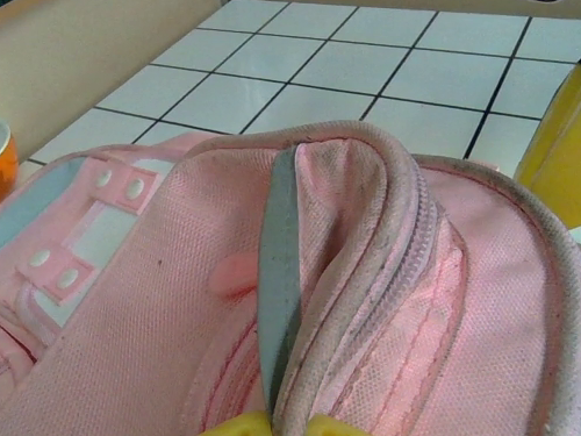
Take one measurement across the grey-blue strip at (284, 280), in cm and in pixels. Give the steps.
Real span: about 1.0 cm
Endpoints: (259, 280), (299, 280)
Apparent span = 299 - 259 = 40 px
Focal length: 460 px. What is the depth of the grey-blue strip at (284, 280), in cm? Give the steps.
Distance = focal length * real span / apparent span = 460 * 1.0 / 40 = 11.5 cm
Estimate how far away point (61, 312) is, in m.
0.23
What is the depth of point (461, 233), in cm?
12.8
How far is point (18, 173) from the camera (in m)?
0.45
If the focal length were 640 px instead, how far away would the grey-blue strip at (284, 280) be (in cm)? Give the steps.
Distance = focal length * real span / apparent span = 640 * 1.0 / 40 = 16.0 cm
